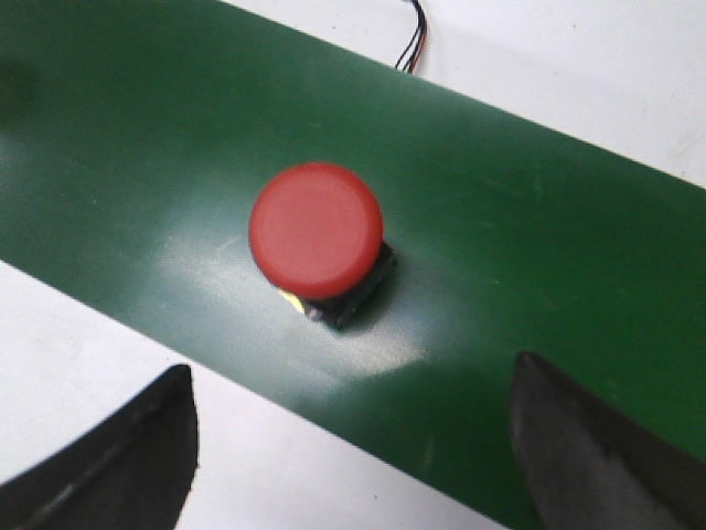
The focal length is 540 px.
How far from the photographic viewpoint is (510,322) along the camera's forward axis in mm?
210

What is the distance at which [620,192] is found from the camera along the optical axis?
0.216 m

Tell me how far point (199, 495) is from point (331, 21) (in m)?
0.266

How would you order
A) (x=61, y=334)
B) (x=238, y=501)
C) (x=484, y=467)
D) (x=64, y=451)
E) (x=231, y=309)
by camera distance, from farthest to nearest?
(x=61, y=334), (x=238, y=501), (x=231, y=309), (x=484, y=467), (x=64, y=451)

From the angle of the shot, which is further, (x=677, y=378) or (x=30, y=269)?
(x=30, y=269)

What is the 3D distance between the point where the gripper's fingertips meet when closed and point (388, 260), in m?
0.089

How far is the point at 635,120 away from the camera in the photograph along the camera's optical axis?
0.947 feet

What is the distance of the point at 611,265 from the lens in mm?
211

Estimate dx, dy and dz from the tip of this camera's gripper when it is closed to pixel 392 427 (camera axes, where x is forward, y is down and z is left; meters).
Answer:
(0.088, 0.034, -0.013)

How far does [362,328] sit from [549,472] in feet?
0.399

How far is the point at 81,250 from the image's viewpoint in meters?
0.229

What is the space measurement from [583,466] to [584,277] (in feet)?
0.454

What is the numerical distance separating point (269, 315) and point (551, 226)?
0.388 ft

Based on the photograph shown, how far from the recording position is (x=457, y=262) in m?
0.217

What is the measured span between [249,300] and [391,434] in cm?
7.6

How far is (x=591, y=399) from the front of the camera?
0.094m

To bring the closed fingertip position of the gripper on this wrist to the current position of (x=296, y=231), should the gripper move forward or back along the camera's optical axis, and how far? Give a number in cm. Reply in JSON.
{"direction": "forward", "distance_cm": 2.8}

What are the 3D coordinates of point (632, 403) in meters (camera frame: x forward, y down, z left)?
(0.199, 0.055, -0.101)

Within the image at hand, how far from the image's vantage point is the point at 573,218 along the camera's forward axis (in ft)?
0.709

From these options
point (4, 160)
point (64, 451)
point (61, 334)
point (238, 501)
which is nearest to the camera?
point (64, 451)

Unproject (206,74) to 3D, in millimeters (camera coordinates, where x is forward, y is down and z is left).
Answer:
(245, -81, 68)

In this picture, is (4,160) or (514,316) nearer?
(514,316)

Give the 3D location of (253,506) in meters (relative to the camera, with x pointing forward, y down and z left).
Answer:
(0.264, 0.123, 0.050)

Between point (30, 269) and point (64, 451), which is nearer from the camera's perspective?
point (64, 451)

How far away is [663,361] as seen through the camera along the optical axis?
0.201 m

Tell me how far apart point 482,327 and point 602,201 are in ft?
0.229

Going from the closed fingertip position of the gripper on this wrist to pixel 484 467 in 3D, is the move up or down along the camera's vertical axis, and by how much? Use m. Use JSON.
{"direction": "down", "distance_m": 0.047}
